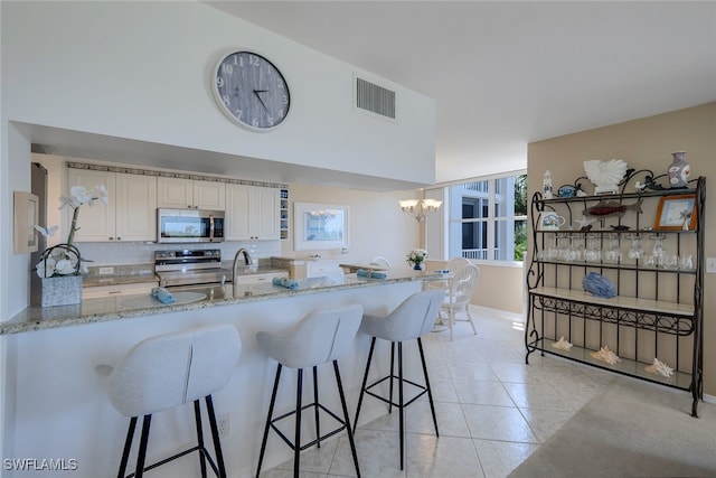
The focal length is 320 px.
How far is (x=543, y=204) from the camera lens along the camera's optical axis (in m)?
3.62

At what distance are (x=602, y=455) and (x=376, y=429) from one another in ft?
4.45

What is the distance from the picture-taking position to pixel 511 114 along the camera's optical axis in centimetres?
293

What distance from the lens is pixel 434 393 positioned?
283 centimetres

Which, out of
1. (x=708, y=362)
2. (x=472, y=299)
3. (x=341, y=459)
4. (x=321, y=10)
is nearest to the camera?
(x=321, y=10)

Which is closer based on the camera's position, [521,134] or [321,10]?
[321,10]

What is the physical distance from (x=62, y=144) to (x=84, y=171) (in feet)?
8.09

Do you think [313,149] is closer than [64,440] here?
No

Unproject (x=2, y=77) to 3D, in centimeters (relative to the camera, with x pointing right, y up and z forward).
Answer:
(-133, 60, 118)

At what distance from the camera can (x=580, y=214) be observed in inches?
135

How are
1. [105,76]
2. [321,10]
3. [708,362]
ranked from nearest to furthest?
[105,76] → [321,10] → [708,362]

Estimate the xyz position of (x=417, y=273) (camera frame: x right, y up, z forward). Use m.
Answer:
(0.52, -0.30, 2.76)

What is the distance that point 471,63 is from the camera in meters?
2.07

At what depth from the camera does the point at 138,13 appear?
1431mm

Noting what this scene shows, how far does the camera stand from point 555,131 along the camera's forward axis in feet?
11.1

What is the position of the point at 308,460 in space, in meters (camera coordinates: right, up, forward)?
(-0.31, -1.38, 1.97)

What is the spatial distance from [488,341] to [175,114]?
4188mm

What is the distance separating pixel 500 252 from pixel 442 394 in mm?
3576

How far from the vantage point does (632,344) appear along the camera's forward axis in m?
3.11

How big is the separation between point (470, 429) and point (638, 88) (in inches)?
112

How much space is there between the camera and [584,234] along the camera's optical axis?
3.40 meters

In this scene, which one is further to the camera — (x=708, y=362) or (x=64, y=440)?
(x=708, y=362)

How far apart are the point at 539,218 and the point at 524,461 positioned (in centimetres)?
258
